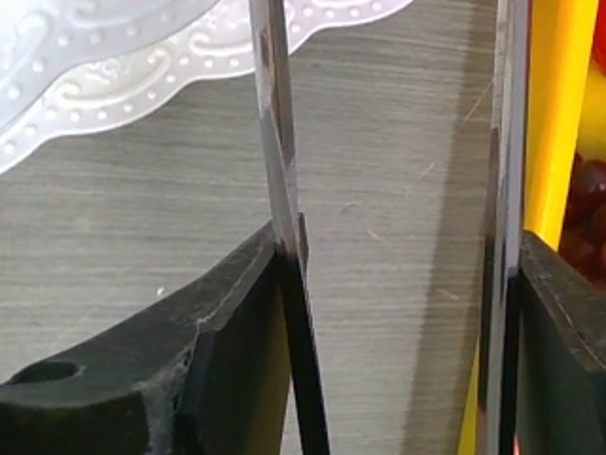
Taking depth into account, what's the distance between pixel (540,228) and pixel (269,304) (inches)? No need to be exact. 8 in
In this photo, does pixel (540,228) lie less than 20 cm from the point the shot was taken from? No
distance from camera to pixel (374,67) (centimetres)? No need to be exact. 32 cm
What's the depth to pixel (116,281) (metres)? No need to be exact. 0.32 m
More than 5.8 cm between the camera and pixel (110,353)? Yes
